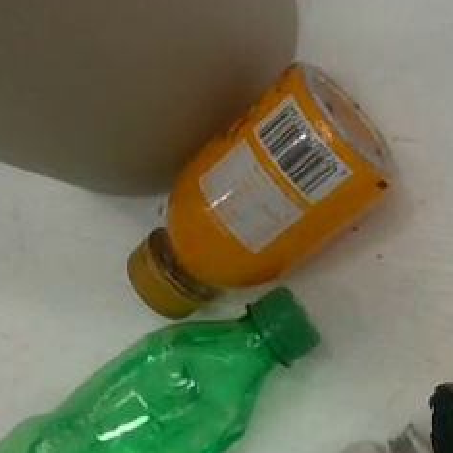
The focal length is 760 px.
Question: If a lidar swept both from the same distance, which of the green cap at pixel x=278, y=313 or the green bottle at pixel x=170, y=401 would it hit with more beams?
Answer: The green bottle.

Question: Is the green bottle at pixel x=170, y=401's pixel column index in the image higher than the orange bottle at pixel x=272, y=187's?
Answer: No.

Question: A tally swapped the sizes of the two items. Which item, the green cap at pixel x=278, y=313 or the green bottle at pixel x=170, y=401, did it record as the small one?
Answer: The green bottle.

Question: If the picture were mirrored vertically, on which side of the orange bottle at pixel x=272, y=187 would the green bottle at pixel x=170, y=401 show up, right or left?
Answer: Left.

